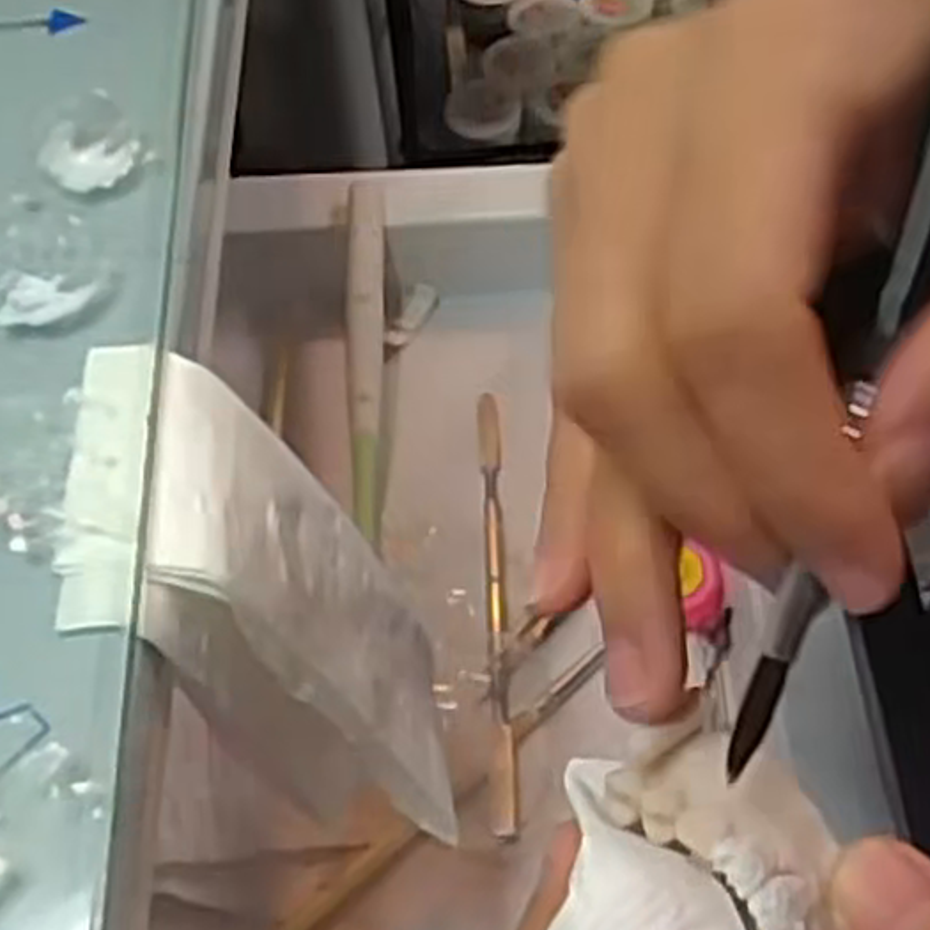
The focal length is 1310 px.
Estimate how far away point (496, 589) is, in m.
0.40
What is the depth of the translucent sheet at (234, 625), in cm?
25.5
